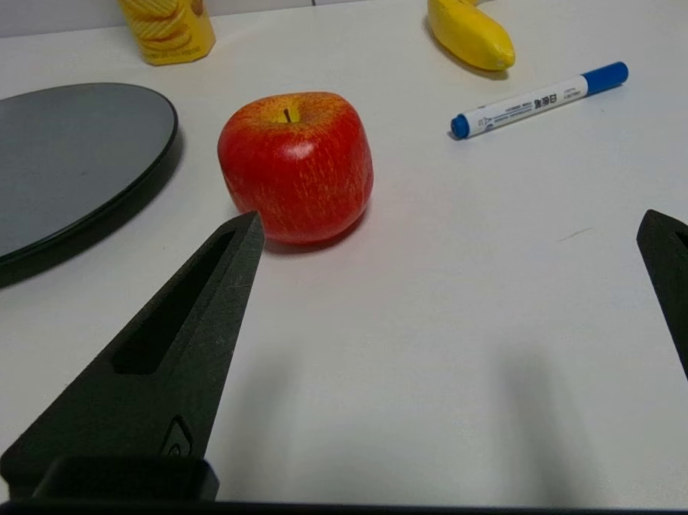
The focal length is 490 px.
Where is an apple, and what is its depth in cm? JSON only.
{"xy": [296, 165], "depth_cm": 22.4}
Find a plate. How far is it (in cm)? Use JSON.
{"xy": [26, 173], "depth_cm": 31.8}
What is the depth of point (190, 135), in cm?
36.4
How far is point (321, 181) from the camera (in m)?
0.231
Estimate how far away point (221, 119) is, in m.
0.378
